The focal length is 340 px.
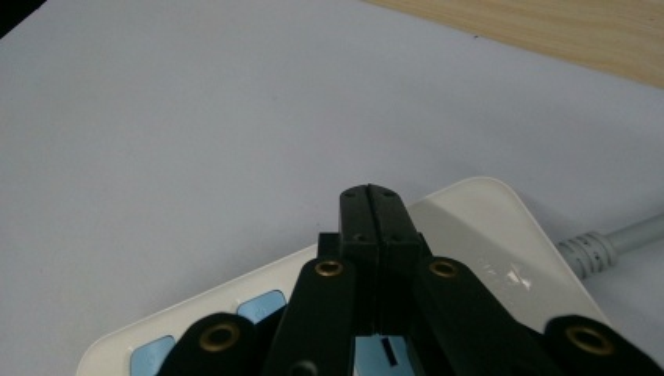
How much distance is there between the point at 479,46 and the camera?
0.558ft

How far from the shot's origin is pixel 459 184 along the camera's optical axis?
11.5 centimetres

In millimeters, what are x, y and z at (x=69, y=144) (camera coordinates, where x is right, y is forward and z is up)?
(-181, 234, 30)

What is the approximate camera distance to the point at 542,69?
0.505 ft

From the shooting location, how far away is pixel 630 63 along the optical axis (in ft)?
0.471

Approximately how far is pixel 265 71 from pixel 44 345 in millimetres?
185

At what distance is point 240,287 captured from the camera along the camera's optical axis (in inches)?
4.72

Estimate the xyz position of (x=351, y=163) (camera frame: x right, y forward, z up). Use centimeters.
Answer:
(1.0, 16.2, 1.1)

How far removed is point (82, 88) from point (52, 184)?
85 millimetres

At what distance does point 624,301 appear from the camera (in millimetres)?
110

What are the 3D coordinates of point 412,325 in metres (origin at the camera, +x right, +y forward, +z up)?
(0.017, 0.071, -0.029)

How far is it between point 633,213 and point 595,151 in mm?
27

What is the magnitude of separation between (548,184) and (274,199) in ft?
0.385

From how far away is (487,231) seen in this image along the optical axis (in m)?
0.105

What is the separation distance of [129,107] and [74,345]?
0.490ft

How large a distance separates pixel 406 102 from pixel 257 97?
0.087m

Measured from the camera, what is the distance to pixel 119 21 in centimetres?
29.2

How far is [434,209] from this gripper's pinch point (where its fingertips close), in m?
0.025

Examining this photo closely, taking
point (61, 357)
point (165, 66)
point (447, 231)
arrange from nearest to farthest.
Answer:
point (447, 231) → point (61, 357) → point (165, 66)

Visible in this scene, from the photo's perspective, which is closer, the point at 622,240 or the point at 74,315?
the point at 622,240

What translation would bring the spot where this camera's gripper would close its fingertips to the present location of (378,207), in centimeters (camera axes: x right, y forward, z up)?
(0.3, -2.5, 0.1)

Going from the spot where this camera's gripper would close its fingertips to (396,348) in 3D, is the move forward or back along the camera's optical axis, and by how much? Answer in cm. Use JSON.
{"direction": "back", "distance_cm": 3.4}

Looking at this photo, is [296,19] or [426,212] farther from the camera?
[296,19]

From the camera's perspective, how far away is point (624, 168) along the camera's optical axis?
12.6 cm

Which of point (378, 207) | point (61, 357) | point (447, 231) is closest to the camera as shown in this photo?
point (378, 207)

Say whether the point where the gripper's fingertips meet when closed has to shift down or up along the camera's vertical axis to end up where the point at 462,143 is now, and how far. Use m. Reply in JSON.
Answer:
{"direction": "up", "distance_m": 0.026}
